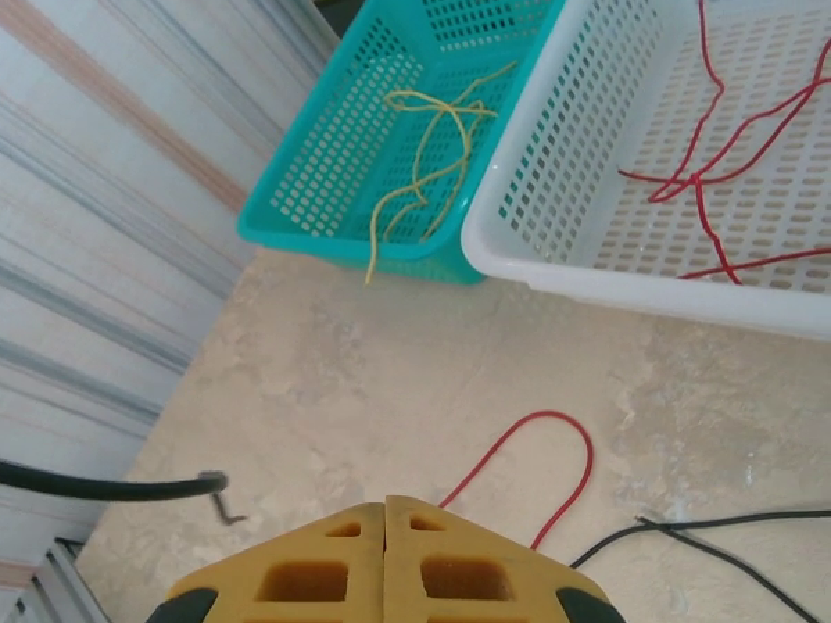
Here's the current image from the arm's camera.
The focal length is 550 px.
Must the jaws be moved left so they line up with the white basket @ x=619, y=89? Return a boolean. False
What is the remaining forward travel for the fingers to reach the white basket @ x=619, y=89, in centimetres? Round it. 40 centimetres.
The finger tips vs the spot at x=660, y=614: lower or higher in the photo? Higher.
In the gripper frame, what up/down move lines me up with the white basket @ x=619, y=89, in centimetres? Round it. 5 centimetres up.
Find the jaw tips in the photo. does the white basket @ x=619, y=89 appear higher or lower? Higher.
